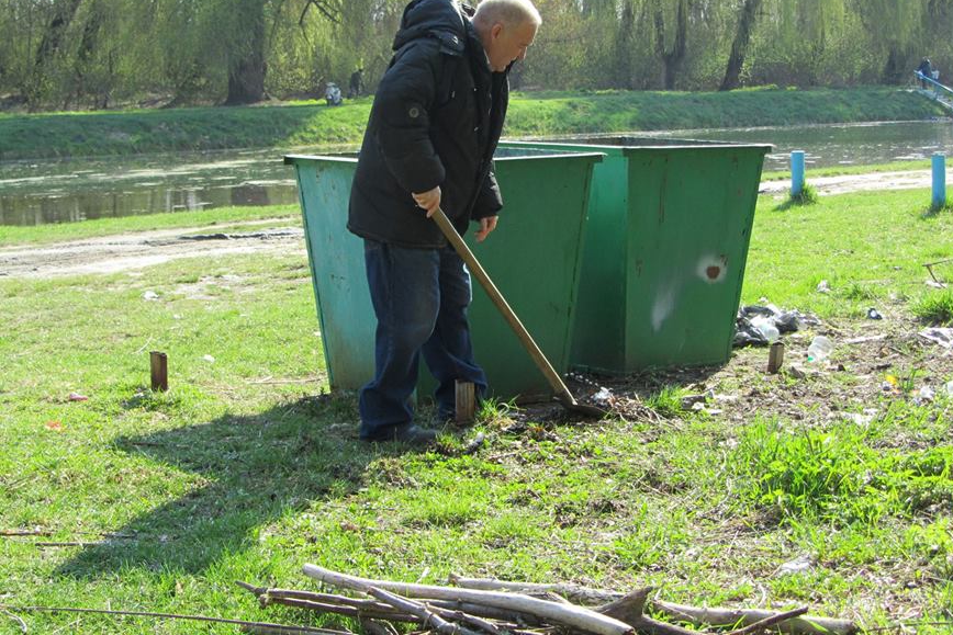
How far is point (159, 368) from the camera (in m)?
5.891
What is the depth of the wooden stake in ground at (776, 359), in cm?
602.3
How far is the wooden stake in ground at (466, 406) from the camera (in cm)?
507.8
